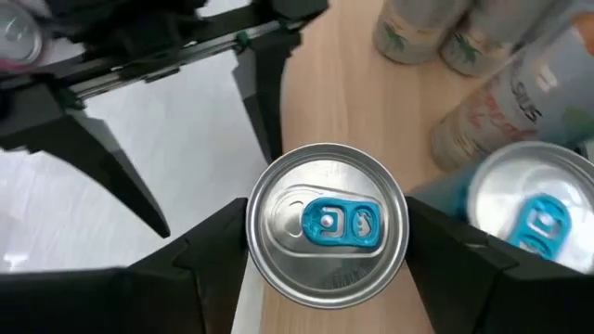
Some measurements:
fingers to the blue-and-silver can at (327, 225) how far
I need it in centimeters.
About 1.7 centimeters.
